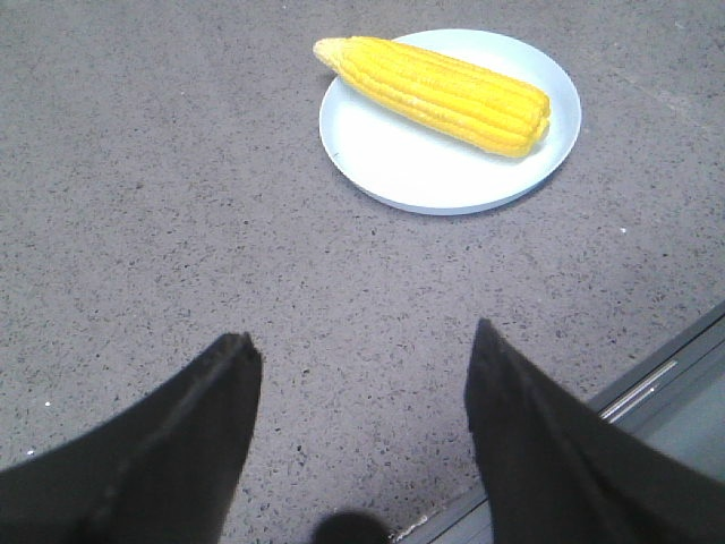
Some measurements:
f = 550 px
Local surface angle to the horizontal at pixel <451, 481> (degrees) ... 0 degrees
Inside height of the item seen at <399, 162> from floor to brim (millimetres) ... 15 millimeters
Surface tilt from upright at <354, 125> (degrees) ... 75 degrees
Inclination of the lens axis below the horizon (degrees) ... 57 degrees
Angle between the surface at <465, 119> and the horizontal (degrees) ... 59 degrees
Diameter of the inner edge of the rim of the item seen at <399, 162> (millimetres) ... 175 millimeters
